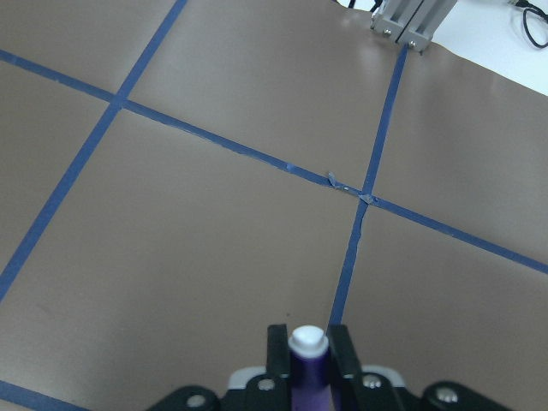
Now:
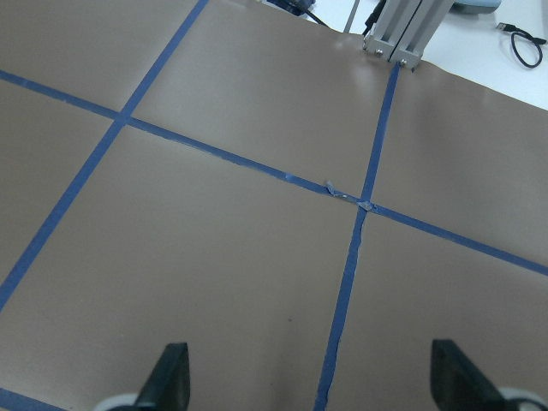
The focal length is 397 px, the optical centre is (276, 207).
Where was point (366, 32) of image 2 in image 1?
[375, 9]
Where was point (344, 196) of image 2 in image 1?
[346, 188]
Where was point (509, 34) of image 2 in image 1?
[522, 10]
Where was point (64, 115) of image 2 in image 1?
[57, 96]
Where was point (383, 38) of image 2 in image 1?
[392, 18]
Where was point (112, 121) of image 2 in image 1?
[108, 104]
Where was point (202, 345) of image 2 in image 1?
[201, 339]
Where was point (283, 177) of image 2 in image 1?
[285, 167]
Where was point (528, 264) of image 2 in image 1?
[523, 260]
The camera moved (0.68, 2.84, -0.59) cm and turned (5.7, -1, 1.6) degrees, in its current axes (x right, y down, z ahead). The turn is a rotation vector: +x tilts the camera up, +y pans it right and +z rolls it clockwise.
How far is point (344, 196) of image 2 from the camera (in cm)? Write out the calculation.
Match in image 1: (346, 188)
Lens distortion: small
Without the rotation = (346, 188) rotated by (-5.7, 1, -1.6) degrees = (353, 225)
Shift in y = 225 - 196 = 29 px
Pixels from centre = 225 - 207 = 18 px
Depth = (focal length * move down - pixels from centre * move ahead) / shift = (397 * 2.84 - 18 * (-0.59)) / 29 = (1127.48 - (-10.62)) / 29 = 1138.1 / 29 = 39.2 cm
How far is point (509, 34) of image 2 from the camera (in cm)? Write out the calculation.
Match in image 1: (522, 10)
Lens distortion: small
Without the rotation = (522, 10) rotated by (-5.7, 1, -1.6) degrees = (516, 49)
Shift in y = 49 - 34 = 15 px
Pixels from centre = 49 - 207 = -158 px
Depth = (focal length * move down - pixels from centre * move ahead) / shift = (397 * 2.84 - (-158) * (-0.59)) / 15 = (1127.48 - 93.22) / 15 = 1034.26 / 15 = 69.0 cm
